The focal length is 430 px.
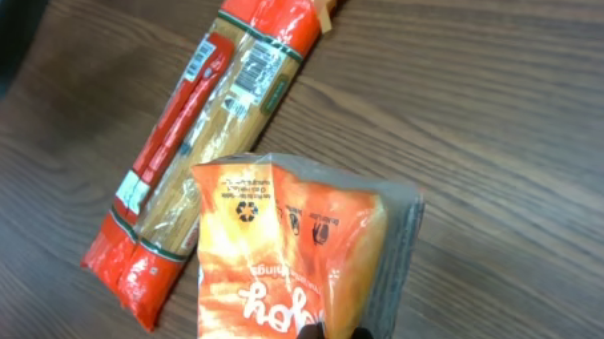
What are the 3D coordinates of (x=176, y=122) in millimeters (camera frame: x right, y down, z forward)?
(-93, -34, 336)

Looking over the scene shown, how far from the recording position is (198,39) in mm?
399

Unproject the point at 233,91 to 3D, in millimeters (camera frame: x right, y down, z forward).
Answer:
(-50, -58, 330)

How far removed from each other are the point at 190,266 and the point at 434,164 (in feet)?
0.69

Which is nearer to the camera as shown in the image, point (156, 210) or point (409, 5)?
point (409, 5)

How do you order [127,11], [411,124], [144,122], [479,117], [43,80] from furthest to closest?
[43,80] → [127,11] → [144,122] → [411,124] → [479,117]

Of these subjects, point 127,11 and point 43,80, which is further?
point 43,80

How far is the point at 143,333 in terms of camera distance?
365 mm

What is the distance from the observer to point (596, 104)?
0.24 meters

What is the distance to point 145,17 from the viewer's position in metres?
0.44

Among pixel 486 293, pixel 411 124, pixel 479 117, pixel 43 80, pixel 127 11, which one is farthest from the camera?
pixel 43 80

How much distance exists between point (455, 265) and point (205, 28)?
0.958ft

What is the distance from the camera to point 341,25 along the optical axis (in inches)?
13.20

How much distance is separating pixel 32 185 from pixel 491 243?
44.5 centimetres

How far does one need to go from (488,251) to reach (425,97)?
0.11m

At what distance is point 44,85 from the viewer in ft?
1.60

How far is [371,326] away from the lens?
0.09 metres

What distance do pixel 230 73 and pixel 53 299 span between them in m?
0.28

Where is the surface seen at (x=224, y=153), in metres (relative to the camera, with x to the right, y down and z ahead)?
(-0.057, -0.011, 0.332)

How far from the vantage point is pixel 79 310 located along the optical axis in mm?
403

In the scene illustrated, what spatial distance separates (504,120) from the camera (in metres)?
0.27

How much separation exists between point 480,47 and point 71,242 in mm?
396
